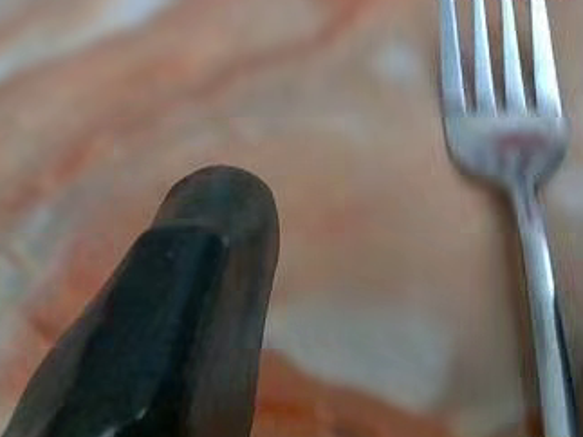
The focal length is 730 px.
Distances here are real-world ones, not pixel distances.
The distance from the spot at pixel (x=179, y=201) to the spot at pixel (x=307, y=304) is 0.05 metres.
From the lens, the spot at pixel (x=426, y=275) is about 0.13 metres away.
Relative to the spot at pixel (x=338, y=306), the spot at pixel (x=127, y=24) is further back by 0.06 metres.
